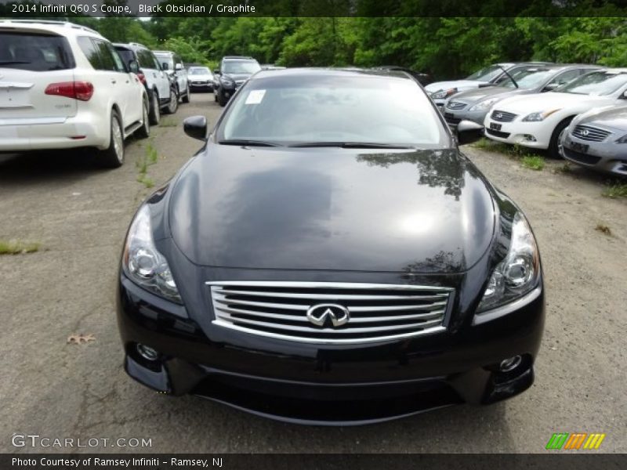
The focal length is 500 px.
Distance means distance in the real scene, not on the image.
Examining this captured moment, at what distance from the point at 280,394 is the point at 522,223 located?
53.6 inches

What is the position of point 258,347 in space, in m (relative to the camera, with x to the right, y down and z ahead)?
(-0.20, 0.40, 1.80)

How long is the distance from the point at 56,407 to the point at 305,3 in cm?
3488

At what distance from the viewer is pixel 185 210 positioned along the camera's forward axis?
7.44ft

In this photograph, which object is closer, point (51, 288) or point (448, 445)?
point (448, 445)

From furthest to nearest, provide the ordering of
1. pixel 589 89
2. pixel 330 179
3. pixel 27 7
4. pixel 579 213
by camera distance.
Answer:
pixel 27 7, pixel 589 89, pixel 579 213, pixel 330 179

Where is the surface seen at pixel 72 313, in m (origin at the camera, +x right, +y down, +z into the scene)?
(-1.47, 0.48, 3.04)

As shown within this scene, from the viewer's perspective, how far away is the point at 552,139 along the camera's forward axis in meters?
7.66

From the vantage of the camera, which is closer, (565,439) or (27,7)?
(565,439)

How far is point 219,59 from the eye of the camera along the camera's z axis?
5381 cm

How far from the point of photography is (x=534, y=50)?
720 inches

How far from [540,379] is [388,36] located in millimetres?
25731

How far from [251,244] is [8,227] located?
11.5 feet

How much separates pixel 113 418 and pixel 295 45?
1481 inches

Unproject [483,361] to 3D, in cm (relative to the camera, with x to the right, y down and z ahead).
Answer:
(63, 47, 186)

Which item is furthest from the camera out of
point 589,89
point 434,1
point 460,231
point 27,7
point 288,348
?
point 27,7

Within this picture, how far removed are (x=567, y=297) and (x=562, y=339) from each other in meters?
0.61

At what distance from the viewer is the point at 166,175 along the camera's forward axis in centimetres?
638

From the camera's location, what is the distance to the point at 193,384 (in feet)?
6.29

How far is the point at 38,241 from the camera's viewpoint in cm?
414

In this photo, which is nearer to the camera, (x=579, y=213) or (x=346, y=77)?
(x=346, y=77)

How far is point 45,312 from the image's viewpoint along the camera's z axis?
3043mm

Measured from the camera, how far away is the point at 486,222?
2.20m
